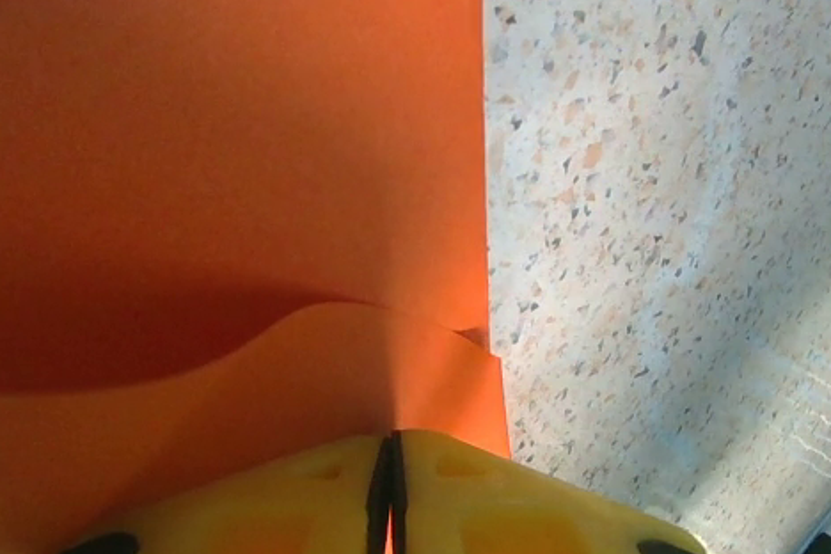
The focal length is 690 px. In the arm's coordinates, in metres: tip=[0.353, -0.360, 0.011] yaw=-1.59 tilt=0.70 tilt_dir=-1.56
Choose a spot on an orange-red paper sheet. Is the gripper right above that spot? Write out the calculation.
Orange-red paper sheet: at (148, 190)
Going straight down, the gripper lands at: (379, 456)
Gap right in the picture ≈ -0.026 m
Gap up in the picture ≈ 0.047 m
Picture right, in the arm's axes = (cos(yaw), sin(yaw)) = (cos(-1.59), sin(-1.59)) = (-0.019, -1.000)
Picture up, in the arm's axes = (-sin(yaw), cos(yaw)) = (1.000, -0.019)
Move = gap right × picture right + gap up × picture up = -0.026 × (-0.019, -1.000) + 0.047 × (1.000, -0.019) = (0.047, 0.025) m
Target = tip + move = (0.353, -0.360) + (0.047, 0.025) = (0.400, -0.335) m
Length of the move = √(0.047² + 0.025²) = 0.053 m
Lined up (within 0.02 m)? 0.053 ≥ 0.02, so no
